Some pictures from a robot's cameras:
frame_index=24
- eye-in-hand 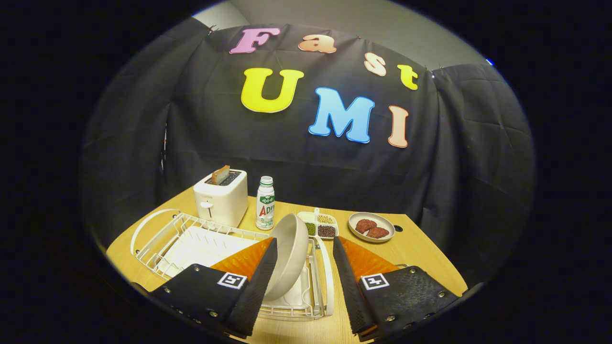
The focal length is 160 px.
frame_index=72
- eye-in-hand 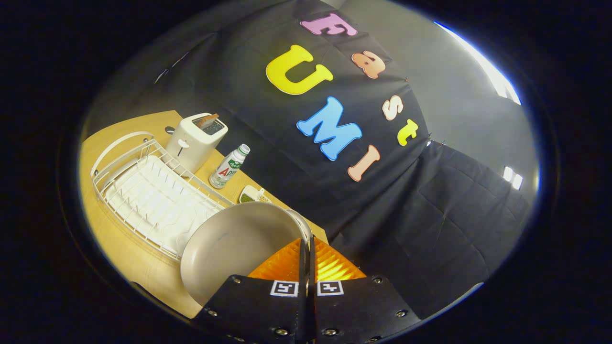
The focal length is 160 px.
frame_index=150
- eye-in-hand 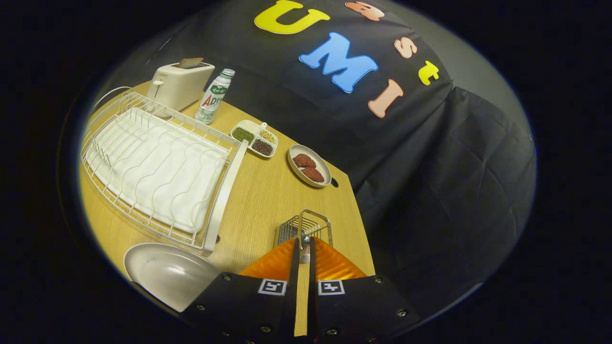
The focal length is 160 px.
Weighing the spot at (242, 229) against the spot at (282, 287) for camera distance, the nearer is the spot at (282, 287).
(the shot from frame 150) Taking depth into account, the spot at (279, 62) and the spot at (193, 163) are 0.635 metres apart.
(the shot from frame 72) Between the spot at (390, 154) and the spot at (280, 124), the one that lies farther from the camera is the spot at (390, 154).
